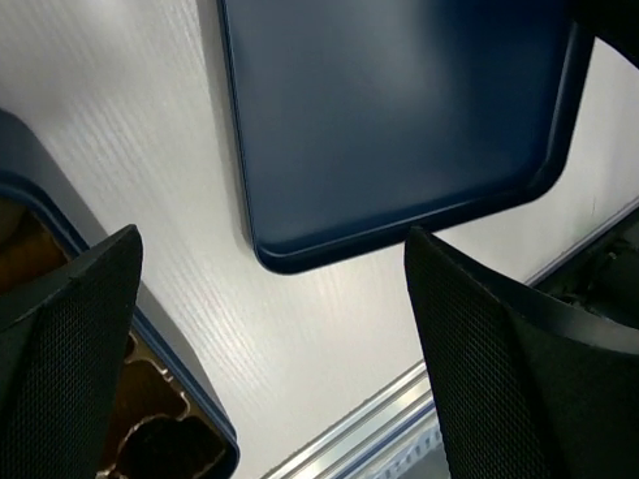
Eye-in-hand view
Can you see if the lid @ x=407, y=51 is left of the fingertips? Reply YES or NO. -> NO.
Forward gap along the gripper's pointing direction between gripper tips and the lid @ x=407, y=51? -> 11.9 centimeters.
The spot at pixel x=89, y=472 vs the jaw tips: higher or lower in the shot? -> Lower.
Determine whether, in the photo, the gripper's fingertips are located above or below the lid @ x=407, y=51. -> Below.
